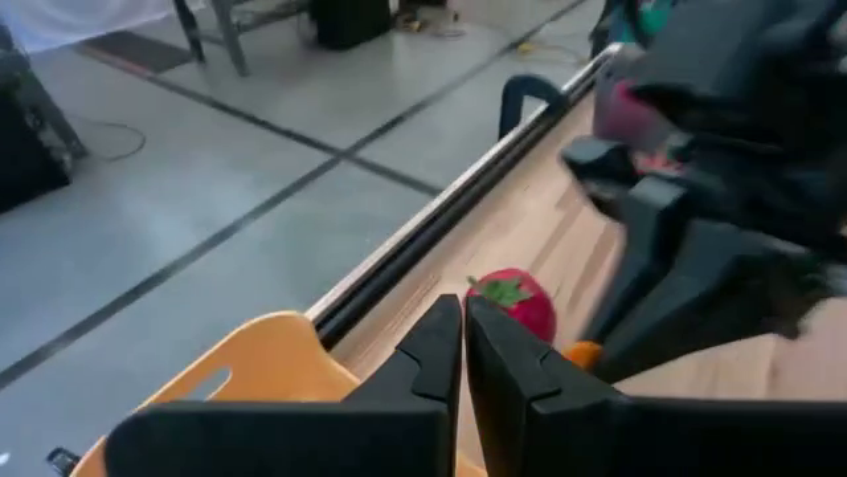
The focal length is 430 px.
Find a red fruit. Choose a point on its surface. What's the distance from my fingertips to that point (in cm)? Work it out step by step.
Where the fingertips would meet: pixel (466, 317), depth ≈ 11.0 cm
Red fruit: pixel (510, 286), depth ≈ 29.2 cm
Ahead = object depth - fingertip depth = 29.2 - 11.0 = 18.2 cm
Right of the fingertips ≈ 4.7 cm
Down from the fingertips ≈ 1.1 cm
Distance = √(ahead² + right² + down²) = √(18.2² + 4.7² + 1.1²) = 18.8 cm
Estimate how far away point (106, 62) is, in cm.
355.3
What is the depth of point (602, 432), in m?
0.040
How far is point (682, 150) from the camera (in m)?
0.180
